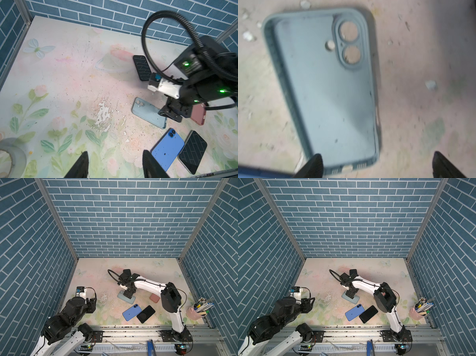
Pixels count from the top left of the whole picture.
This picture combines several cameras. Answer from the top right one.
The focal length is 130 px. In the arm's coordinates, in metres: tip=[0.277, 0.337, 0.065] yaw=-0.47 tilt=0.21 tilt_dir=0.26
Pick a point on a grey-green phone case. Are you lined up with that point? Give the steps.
Grey-green phone case: at (330, 91)
Going straight down, the gripper lands at: (366, 119)
Error right in the picture ~ -0.033 m
Error up in the picture ~ 0.032 m
Picture right, in the arm's axes = (cos(yaw), sin(yaw)) = (cos(-0.47), sin(-0.47)) = (0.892, -0.453)
Picture up, in the arm's axes = (-sin(yaw), cos(yaw)) = (0.453, 0.892)
Move = error right * picture right + error up * picture up = -0.033 * (0.892, -0.453) + 0.032 * (0.453, 0.892) = (-0.015, 0.043) m
Goal = tip + move = (0.277, 0.337) + (-0.015, 0.043) = (0.262, 0.380) m
Length of the move = sqrt((-0.015)**2 + 0.043**2) = 0.046 m
Lined up (within 0.02 m)? 0.046 >= 0.02, so no
